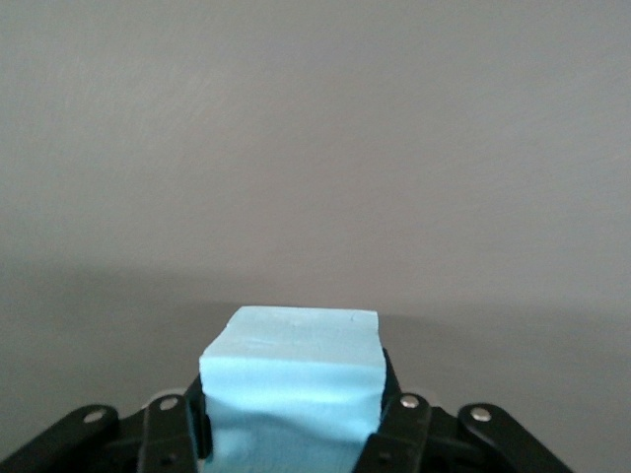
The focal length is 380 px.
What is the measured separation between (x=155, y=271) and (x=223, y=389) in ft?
0.411

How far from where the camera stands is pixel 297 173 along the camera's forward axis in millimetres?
216

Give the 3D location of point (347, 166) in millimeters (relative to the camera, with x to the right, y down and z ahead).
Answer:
(17, -41, 215)

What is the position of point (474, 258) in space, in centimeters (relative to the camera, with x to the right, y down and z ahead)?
(9.0, 1.2, 21.9)

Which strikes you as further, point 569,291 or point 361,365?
point 569,291

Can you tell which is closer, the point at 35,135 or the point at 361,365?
the point at 361,365

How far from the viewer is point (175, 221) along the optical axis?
22.1cm

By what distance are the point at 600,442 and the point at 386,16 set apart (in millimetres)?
279

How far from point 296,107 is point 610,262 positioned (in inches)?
7.88

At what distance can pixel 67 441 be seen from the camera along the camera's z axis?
0.099m

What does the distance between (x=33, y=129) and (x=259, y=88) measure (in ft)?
0.438

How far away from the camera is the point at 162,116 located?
8.46 inches

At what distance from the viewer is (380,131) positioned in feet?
0.698

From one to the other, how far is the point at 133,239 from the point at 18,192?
0.073 m

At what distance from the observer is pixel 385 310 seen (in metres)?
0.223

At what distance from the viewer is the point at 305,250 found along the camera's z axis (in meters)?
0.221

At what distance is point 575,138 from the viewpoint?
0.690ft

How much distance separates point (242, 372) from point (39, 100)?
205 millimetres

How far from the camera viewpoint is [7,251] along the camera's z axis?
22.6 centimetres

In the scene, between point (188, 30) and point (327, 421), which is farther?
point (188, 30)

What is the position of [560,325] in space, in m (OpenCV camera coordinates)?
(0.142, 0.051, 0.221)
